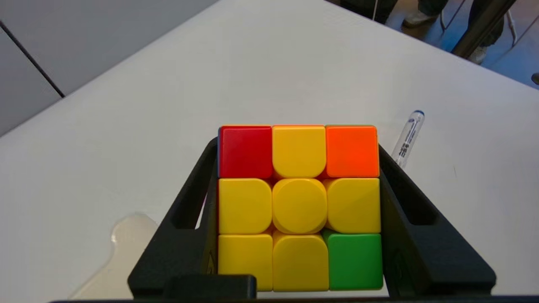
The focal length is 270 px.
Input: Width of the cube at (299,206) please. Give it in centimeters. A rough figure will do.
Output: 2 centimeters
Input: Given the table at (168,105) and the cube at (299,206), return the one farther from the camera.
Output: the table
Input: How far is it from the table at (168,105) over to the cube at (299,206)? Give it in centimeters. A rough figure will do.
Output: 28 centimeters
